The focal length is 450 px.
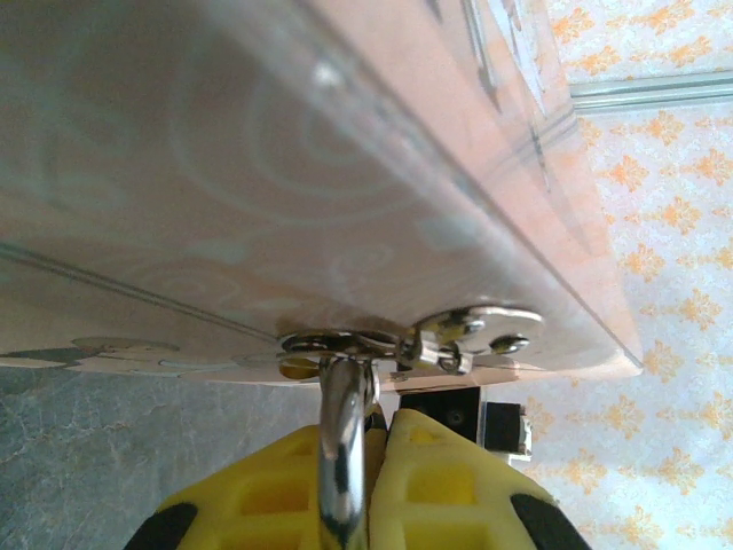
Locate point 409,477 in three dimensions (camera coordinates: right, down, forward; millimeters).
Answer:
(8, 31, 70)

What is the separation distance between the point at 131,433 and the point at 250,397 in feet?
0.465

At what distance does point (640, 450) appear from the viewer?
1.977ft

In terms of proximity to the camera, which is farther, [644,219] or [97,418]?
[644,219]

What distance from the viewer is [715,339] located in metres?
0.621

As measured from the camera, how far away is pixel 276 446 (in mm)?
79

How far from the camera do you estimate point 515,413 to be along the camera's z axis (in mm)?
219

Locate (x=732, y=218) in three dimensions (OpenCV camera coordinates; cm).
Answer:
(54.4, -8.5, 65.3)

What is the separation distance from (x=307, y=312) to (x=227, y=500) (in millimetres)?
29

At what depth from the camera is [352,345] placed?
0.077 m

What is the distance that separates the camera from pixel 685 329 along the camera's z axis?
62.8 cm

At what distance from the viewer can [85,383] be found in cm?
16.5

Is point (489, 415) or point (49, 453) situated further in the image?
point (489, 415)

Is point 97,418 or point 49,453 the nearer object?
point 49,453

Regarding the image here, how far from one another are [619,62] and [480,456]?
760mm

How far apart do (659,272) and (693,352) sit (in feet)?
0.391

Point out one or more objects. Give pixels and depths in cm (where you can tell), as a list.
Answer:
- padlock (345,441): 6.2 cm
- metal hasp (464,332)

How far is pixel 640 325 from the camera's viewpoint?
0.637 meters
